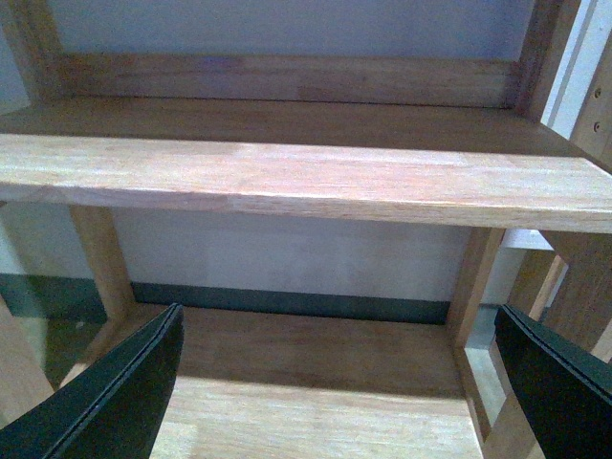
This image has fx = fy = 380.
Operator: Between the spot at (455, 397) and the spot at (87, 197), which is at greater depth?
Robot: spot at (455, 397)
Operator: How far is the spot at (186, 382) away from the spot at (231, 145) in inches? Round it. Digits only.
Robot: 17
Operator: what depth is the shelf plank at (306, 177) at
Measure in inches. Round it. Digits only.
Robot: 12
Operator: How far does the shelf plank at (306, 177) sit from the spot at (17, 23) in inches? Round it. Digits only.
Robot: 18
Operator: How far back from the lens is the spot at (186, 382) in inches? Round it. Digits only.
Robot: 24
